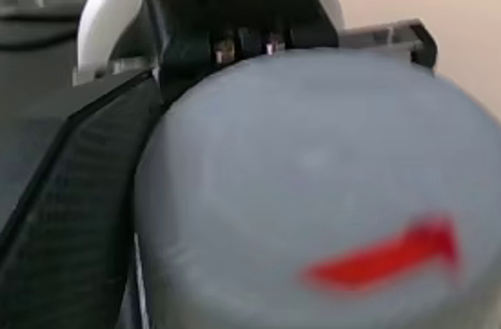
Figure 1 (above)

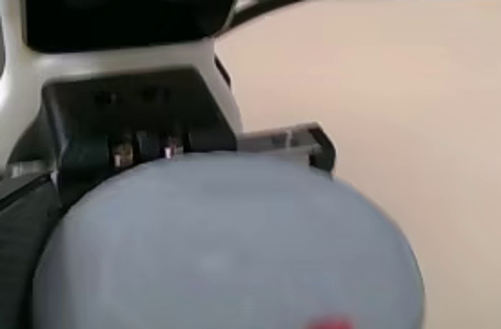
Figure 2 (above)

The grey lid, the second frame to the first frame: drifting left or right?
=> right
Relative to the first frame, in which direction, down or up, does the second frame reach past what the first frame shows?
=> up
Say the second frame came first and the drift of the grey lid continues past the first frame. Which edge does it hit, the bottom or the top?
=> the top
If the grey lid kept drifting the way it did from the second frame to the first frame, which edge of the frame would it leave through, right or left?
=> right
